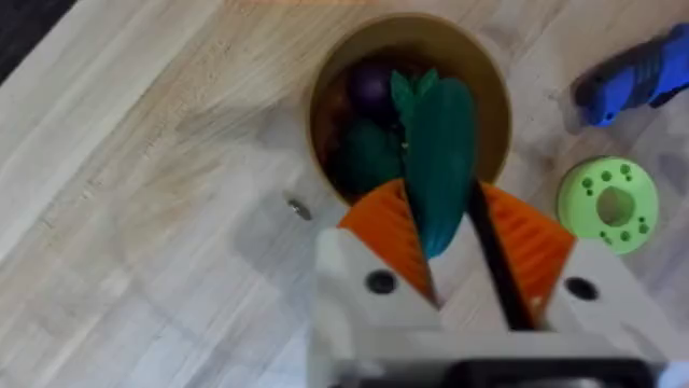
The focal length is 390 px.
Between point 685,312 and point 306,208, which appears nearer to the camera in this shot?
point 306,208

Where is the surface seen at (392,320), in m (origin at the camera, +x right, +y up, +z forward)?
(0.013, -0.032, 0.102)

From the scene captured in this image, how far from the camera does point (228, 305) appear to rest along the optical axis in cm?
34.0

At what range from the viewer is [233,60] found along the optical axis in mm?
338

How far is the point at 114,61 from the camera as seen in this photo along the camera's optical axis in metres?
0.33

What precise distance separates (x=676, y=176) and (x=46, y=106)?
57.5 centimetres

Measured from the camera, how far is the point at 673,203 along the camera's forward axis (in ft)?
1.25

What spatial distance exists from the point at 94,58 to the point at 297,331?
0.29 m

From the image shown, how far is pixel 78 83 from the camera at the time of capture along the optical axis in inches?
12.83

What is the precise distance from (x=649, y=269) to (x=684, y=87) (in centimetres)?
16.9

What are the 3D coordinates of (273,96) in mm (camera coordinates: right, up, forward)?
(-59, 88, 342)

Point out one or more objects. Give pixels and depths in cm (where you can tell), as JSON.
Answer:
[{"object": "wooden bench", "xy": [141, 194], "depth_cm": 33.2}, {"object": "small screw", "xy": [298, 208], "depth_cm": 34.5}, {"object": "blue screwdriver", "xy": [635, 80], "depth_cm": 33.1}, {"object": "dark-green toy vegetable", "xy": [440, 162]}, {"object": "lime-green holed disc", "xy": [608, 205], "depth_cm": 36.5}, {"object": "yellow-orange bucket", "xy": [495, 108], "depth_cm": 27.6}]

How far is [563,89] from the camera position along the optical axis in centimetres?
36.9

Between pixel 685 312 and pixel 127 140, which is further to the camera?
pixel 685 312

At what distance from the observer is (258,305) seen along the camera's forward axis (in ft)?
1.12

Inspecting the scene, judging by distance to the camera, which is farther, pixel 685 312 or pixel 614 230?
pixel 685 312

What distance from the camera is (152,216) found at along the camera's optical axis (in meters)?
0.33

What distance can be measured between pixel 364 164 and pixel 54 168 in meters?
0.26
